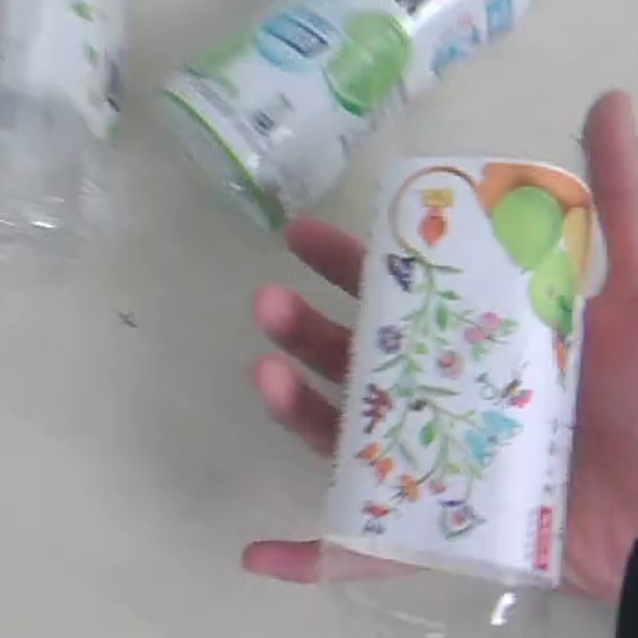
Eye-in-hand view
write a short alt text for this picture A hand holds a clear plastic bottle with a plant-print label, with other bottles lying on a pale surface nearby.
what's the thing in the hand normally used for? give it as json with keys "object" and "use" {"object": "plastic bottle", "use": "holding a drink or other liquid"}
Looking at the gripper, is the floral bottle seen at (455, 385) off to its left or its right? right
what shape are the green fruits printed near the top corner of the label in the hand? They're roundish, like slightly oval balls.
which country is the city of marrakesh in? morocco
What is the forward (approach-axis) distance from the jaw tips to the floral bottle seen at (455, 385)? 3.5 inches
